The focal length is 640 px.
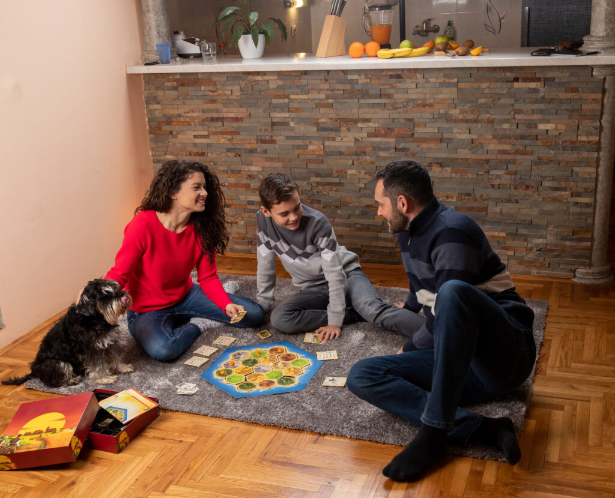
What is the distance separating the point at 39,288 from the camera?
11.5 ft

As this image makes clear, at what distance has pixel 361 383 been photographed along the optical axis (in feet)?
7.77

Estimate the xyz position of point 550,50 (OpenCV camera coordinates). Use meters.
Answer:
(1.36, -1.11, 3.56)

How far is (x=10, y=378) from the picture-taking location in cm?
293

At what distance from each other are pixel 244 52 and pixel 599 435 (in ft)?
10.2

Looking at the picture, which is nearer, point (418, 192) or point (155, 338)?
point (418, 192)

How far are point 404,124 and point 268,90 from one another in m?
0.88

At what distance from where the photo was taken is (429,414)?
208cm

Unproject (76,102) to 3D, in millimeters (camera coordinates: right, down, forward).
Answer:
(-1350, -858, 3729)

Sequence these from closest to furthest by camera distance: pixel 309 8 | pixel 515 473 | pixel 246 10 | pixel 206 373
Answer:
pixel 515 473
pixel 206 373
pixel 246 10
pixel 309 8

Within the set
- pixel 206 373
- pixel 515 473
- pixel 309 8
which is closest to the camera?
pixel 515 473

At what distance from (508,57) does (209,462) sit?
8.64 ft

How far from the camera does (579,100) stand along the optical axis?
3.48 metres

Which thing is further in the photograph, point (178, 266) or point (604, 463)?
point (178, 266)

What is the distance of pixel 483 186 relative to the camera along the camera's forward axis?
12.4 feet

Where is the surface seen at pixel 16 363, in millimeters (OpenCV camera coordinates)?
(-1420, 561, 3113)

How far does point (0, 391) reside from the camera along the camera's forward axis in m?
2.84

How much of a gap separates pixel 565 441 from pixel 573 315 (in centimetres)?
118

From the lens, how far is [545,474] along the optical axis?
212 cm

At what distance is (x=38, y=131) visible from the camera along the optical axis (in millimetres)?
3436

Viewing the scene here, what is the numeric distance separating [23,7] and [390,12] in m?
2.20

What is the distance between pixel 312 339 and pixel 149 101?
2.17 metres

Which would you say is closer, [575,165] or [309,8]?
[575,165]
